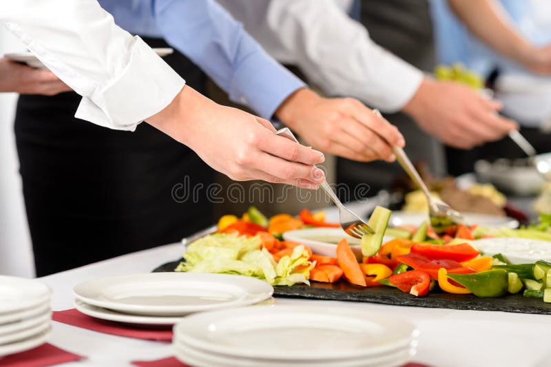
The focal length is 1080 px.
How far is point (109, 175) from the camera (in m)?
1.918
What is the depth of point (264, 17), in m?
2.174
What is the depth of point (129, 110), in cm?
123.8
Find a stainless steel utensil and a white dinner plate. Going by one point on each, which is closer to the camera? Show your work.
Stainless steel utensil: pixel (434, 203), depth ≈ 162.1 cm
White dinner plate: pixel (294, 332), depth ≈ 102.0 cm
Compare the depths: 102.0 < 162.1
Answer: white dinner plate
